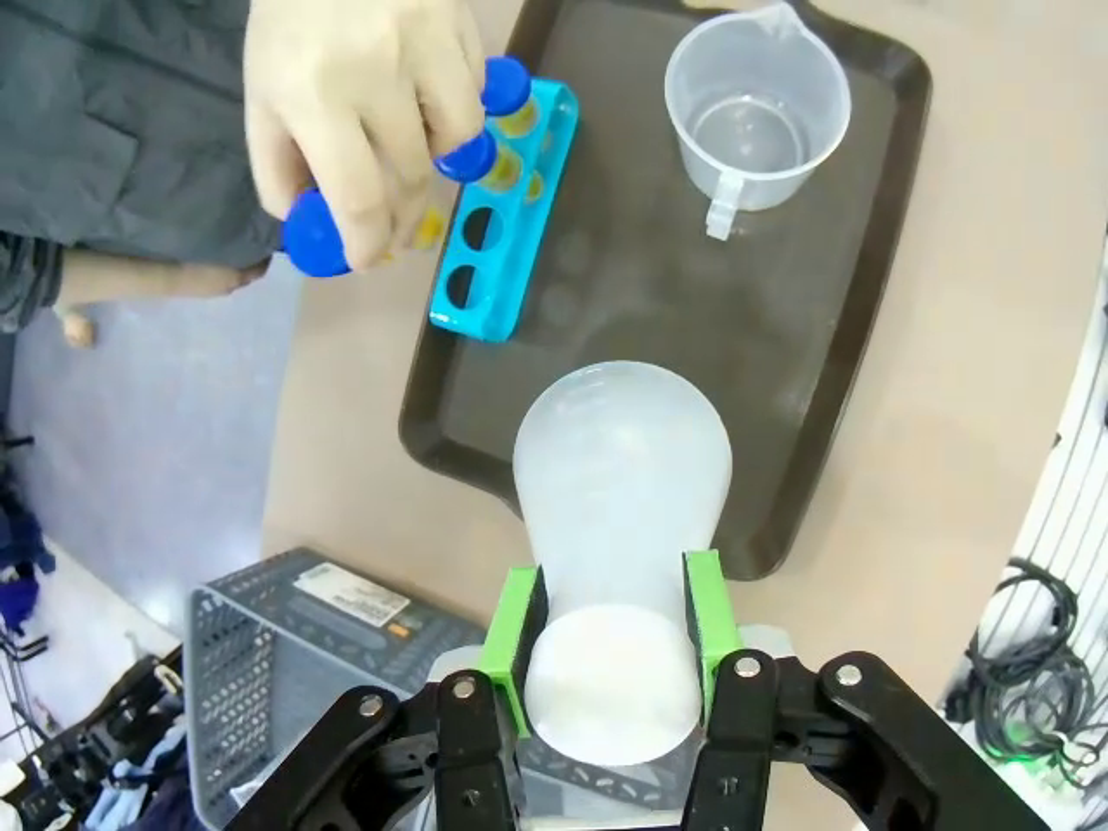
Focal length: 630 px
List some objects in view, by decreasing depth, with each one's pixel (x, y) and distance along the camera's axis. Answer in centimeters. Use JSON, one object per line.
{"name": "gray plastic basket", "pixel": [265, 658], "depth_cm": 52.8}
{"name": "black cable", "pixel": [1034, 698], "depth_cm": 50.0}
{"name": "brown tray", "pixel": [773, 322], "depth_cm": 40.0}
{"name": "clear plastic measuring cup", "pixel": [755, 101], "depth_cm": 37.6}
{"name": "blue test tube rack", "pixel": [490, 251], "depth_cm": 37.5}

